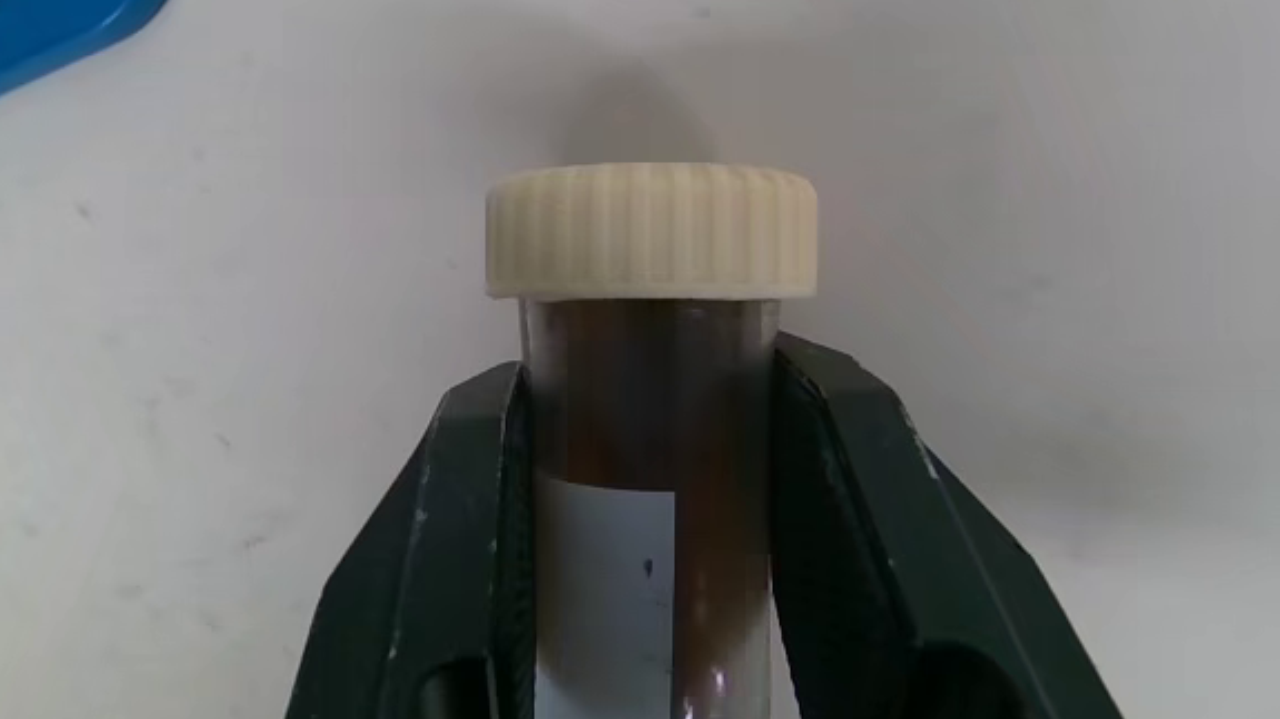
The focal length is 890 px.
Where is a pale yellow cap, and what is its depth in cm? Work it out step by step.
Location: (717, 232)
Endpoints: (488, 231), (815, 231)
Size in the image = 815 − 488 = 327 px
Real size ≈ 3.1 cm
Distance = focal length × real size ÷ size in the image = 890 × 3.1 ÷ 327 = 8.4 cm
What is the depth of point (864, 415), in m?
0.076
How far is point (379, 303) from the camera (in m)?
0.115
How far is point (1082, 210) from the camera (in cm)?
9.7
